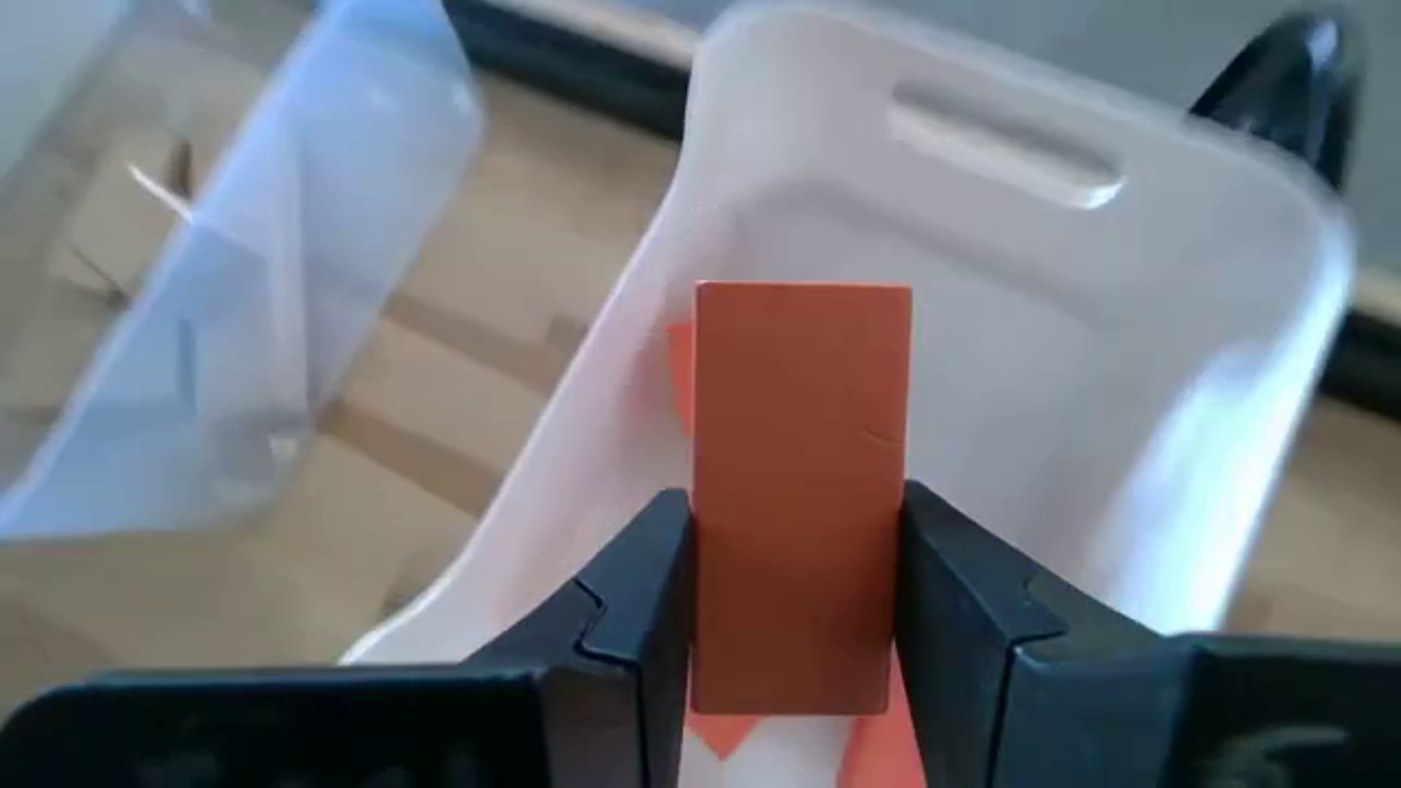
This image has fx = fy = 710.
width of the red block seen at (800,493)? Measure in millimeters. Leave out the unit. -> 27
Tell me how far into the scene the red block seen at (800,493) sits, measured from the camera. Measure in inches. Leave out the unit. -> 3.5
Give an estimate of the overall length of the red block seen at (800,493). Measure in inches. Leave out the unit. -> 2.2
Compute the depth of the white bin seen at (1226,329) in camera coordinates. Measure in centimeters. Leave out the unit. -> 15.5
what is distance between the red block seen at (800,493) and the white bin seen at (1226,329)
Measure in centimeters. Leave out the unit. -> 12.4
